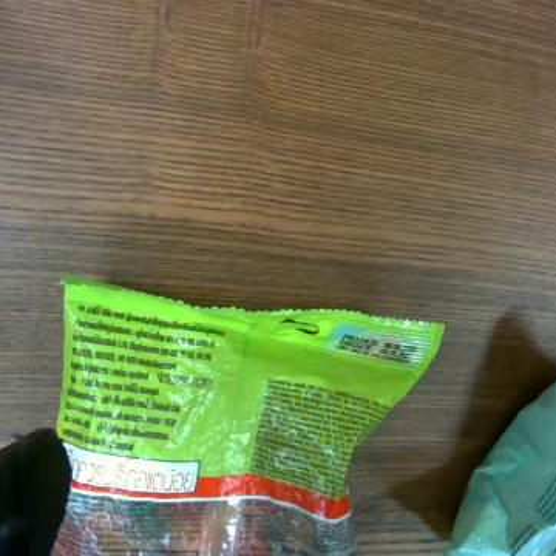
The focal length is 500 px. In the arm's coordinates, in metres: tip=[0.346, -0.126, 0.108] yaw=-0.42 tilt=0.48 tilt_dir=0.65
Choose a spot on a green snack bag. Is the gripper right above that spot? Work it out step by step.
Green snack bag: pixel (224, 402)
Going straight down, the gripper lands at: (256, 361)
Gap right in the image ≈ -0.011 m
Gap up in the image ≈ -0.014 m
Image right, in the arm's axes = (cos(yaw), sin(yaw)) = (cos(-0.42), sin(-0.42)) = (0.913, -0.408)
Image up, in the arm's axes = (-sin(yaw), cos(yaw)) = (0.408, 0.913)
Move = gap right · image right + gap up · image up = -0.011 · (0.913, -0.408) + (-0.014) · (0.408, 0.913) = (-0.016, -0.008) m
New position = tip + move = (0.346, -0.126) + (-0.016, -0.008) = (0.330, -0.134) m
Distance to move = √((-0.016)² + (-0.008)²) = 0.018 m
Lined up (within 0.02 m)? 0.018 < 0.02, so yes
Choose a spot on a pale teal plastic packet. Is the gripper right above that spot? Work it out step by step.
Pale teal plastic packet: pixel (516, 515)
Going straight down, the gripper lands at: (256, 361)
Gap right in the image ≈ 0.113 m
Gap up in the image ≈ -0.071 m
Image right, in the arm's axes = (cos(yaw), sin(yaw)) = (cos(-0.42), sin(-0.42)) = (0.913, -0.408)
Image up, in the arm's axes = (-sin(yaw), cos(yaw)) = (0.408, 0.913)
Move = gap right · image right + gap up · image up = 0.113 · (0.913, -0.408) + (-0.071) · (0.408, 0.913) = (0.074, -0.111) m
New position = tip + move = (0.346, -0.126) + (0.074, -0.111) = (0.420, -0.237) m
Distance to move = √(0.074² + (-0.111)²) = 0.133 m
Lined up (within 0.02 m)? 0.133 ≥ 0.02, so no
